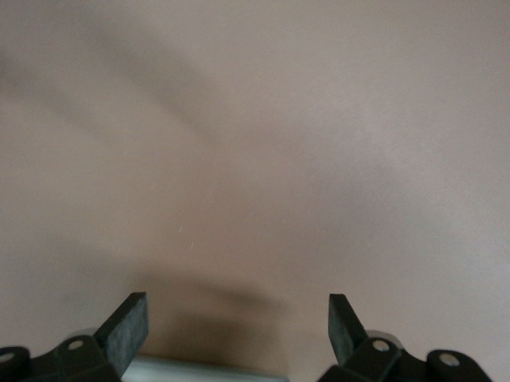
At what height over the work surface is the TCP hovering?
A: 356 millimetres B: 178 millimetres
B
